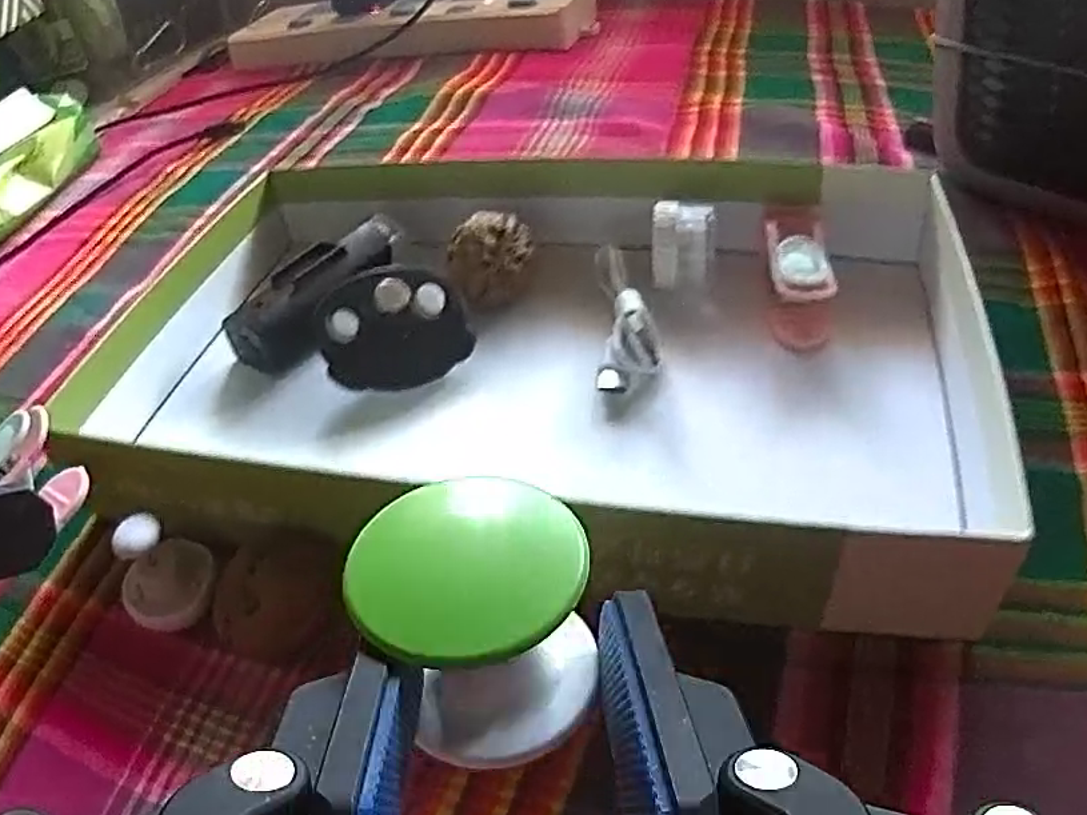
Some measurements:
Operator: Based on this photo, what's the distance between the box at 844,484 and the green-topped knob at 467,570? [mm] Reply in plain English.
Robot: As the crow flies, the box at 844,484 to the green-topped knob at 467,570 is 123 mm.
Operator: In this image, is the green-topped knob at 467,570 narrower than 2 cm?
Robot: no
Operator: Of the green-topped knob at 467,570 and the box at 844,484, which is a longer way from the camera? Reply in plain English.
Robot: Of the green-topped knob at 467,570 and the box at 844,484, the one sitting further away is the box.
